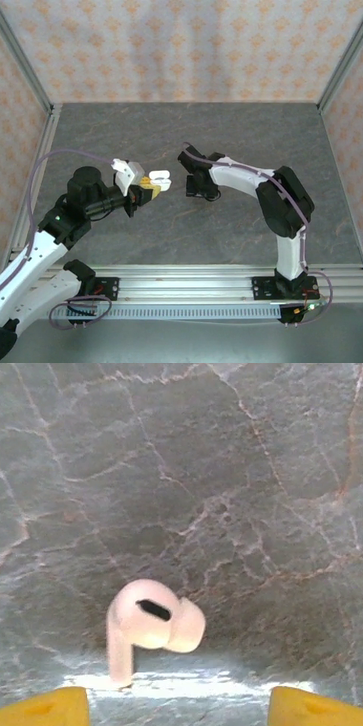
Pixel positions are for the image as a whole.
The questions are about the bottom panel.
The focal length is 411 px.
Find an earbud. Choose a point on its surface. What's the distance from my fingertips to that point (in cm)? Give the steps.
Where the fingertips would meet: pixel (178, 706), depth: about 9.3 cm
Earbud: pixel (150, 628), depth: about 10.4 cm
Ahead = object depth - fingertip depth = 10.4 - 9.3 = 1.1 cm
Right of the fingertips: about -0.7 cm
Down from the fingertips: about -1.6 cm
Total distance = sqrt(ahead^2 + right^2 + down^2) = sqrt(1.1^2 + (-0.7)^2 + (-1.6)^2) = 2.1 cm
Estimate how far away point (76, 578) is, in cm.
10.5
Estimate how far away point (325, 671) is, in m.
0.10
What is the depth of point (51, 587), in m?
0.11
